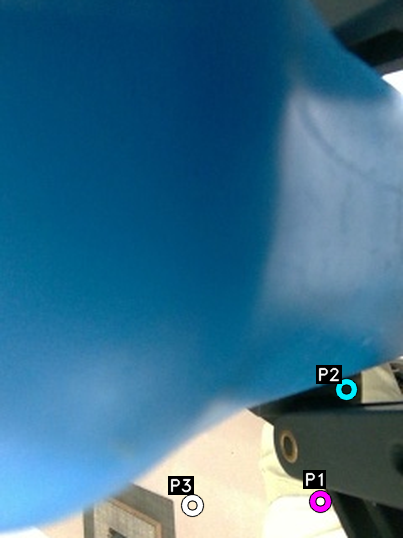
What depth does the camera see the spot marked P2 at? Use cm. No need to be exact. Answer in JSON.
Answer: {"estimate_cm": 8}
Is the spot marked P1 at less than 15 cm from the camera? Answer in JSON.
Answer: {"estimate": false}
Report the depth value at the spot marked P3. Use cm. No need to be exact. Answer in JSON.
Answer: {"estimate_cm": 137}
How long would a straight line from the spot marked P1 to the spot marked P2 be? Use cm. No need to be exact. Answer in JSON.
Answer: {"estimate_cm": 35}
